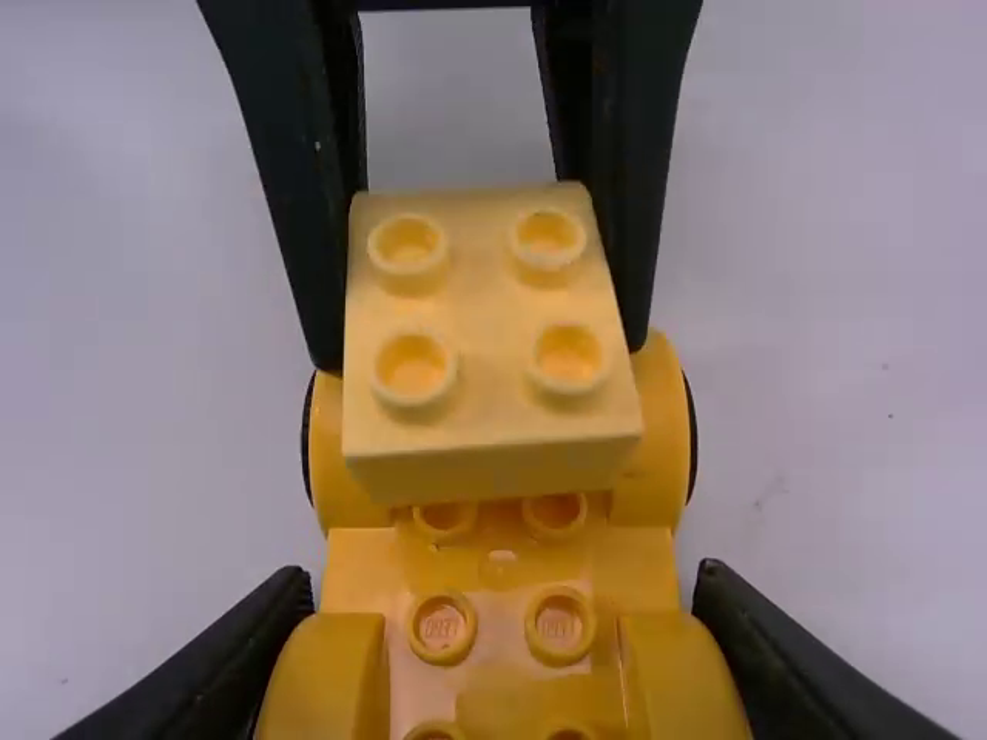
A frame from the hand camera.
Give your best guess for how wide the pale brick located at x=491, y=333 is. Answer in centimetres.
roughly 3.3 centimetres
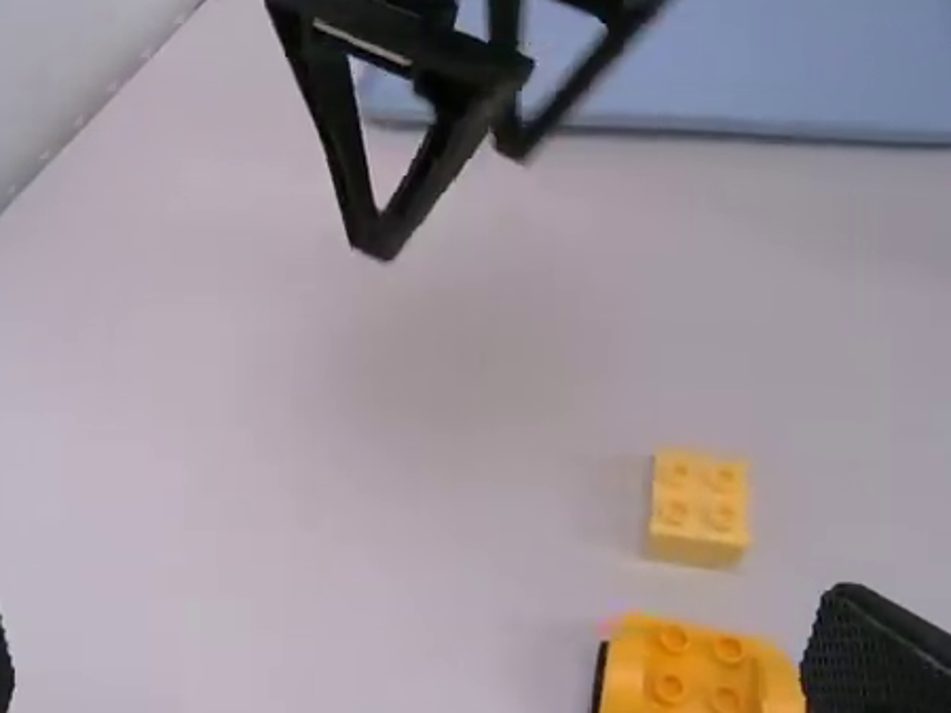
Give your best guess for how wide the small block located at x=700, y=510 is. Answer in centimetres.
roughly 3.4 centimetres
